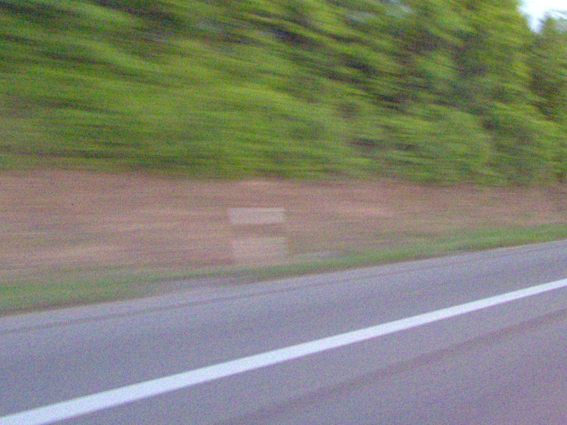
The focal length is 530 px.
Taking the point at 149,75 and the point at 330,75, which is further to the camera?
the point at 330,75

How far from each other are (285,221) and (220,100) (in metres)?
3.80

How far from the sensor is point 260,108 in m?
14.9

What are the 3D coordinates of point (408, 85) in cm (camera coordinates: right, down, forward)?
(508, -497, 2084)

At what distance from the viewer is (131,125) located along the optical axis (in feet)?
40.0

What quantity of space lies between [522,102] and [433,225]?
1163 cm

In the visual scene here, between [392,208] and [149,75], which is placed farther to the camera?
[392,208]

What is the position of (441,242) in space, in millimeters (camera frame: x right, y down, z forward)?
(4109, 764, 13423)

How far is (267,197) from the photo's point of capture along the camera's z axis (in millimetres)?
14315

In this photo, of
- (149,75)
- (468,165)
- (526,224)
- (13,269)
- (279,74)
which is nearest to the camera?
(13,269)

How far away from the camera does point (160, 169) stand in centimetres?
1324

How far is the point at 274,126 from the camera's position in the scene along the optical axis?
14295 mm

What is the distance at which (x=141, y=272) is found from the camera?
9682 mm

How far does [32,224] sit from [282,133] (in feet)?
21.8

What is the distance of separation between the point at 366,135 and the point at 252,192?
5188 mm

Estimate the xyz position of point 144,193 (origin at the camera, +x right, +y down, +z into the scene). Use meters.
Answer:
(-3.08, -0.42, 12.56)

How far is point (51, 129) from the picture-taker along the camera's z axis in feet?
39.0

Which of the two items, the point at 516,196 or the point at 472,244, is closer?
the point at 472,244

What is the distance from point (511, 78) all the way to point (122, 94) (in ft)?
53.0

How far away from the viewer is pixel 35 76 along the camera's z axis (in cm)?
1223

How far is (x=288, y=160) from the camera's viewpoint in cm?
1512

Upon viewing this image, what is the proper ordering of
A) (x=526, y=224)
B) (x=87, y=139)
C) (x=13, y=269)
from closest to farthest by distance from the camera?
(x=13, y=269) < (x=87, y=139) < (x=526, y=224)

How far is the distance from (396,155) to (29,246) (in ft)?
38.1
